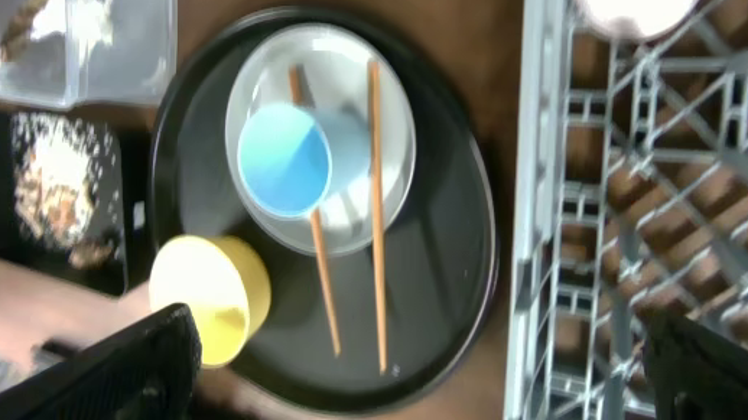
Q1. Along the gripper's pointing direction, how far is the fingertip plane from the light-blue cup? Round it.
A1. ~0.23 m

Q2. How far in the gripper's pointing direction does the plate at (322, 46) lie beyond the fingertips? Round it.
A2. ~0.32 m

Q3. Give me the side offset to the plate at (322, 46), measured from the fingertips. Round it.
A3. Left: 0.08 m

Q4. Looking down from my wrist, is the light-blue cup off to my left? Yes or no?
A4. Yes

